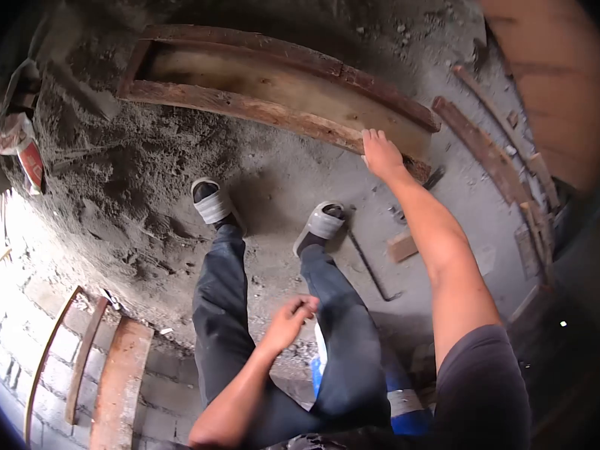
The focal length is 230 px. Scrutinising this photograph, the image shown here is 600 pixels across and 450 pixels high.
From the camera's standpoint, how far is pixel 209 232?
2.630ft

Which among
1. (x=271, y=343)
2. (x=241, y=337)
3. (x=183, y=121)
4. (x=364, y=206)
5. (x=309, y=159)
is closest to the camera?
(x=271, y=343)

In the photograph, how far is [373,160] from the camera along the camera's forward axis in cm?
47.5

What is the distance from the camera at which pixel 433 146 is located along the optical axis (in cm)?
78.6

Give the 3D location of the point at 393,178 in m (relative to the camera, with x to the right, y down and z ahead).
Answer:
(0.185, -0.092, 0.422)

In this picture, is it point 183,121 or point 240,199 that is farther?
point 240,199

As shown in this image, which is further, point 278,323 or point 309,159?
point 309,159

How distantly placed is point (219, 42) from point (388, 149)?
18.85 inches

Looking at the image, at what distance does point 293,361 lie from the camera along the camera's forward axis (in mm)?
1278

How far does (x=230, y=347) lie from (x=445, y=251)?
0.394 m

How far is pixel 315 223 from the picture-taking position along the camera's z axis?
30.79 inches

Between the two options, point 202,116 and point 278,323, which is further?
point 202,116

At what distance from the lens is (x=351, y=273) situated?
1020 millimetres

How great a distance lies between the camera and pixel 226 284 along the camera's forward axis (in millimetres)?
523

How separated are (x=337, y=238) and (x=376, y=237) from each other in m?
0.182

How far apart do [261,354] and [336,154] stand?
0.651 meters

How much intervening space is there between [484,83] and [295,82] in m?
0.872

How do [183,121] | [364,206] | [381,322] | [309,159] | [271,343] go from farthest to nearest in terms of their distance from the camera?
1. [381,322]
2. [364,206]
3. [309,159]
4. [183,121]
5. [271,343]

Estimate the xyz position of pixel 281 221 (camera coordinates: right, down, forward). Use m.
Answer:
(-0.068, -0.013, 0.844)

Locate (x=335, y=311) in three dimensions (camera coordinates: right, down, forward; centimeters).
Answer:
(8.8, 21.6, 54.0)

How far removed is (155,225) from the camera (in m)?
0.679

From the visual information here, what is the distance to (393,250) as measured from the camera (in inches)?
38.61

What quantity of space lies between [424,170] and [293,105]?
395 mm
